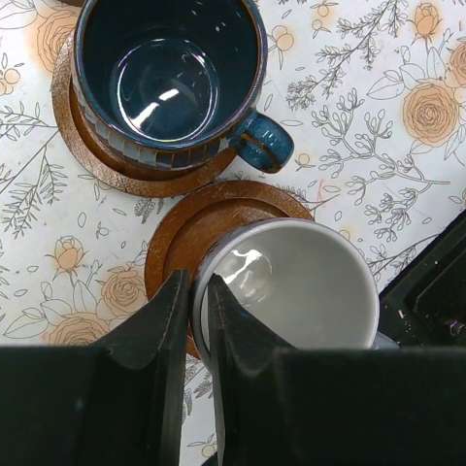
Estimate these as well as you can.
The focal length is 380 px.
Checking alignment with the grey-white cup at 292,271: does the arm go left or right?
Answer: right
The coaster at 225,206, relative to the gripper: left side or right side?
Answer: right
The grey-white cup at 292,271 — how far ahead of the fingertips along the approach axis, in m?
Answer: 0.017 meters
Does the direction the gripper faces take it within 0.05 meters of the dark navy cup at 169,72? Answer yes or no.
Answer: yes
